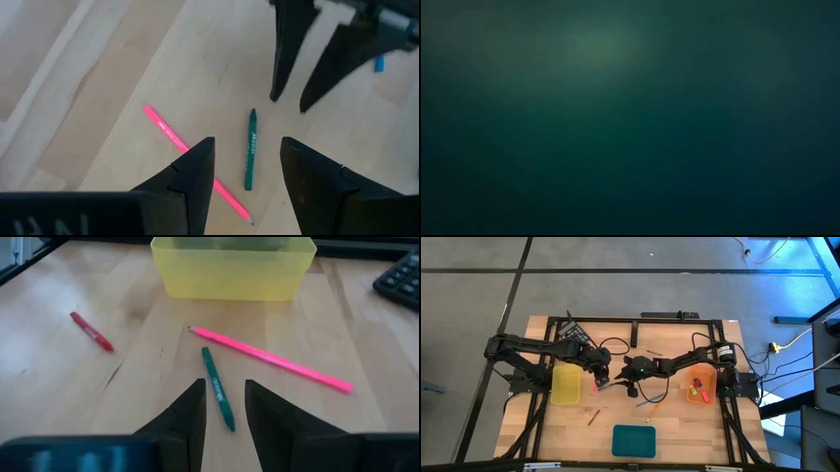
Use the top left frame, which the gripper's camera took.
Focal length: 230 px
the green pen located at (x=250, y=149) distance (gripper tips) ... 141 mm
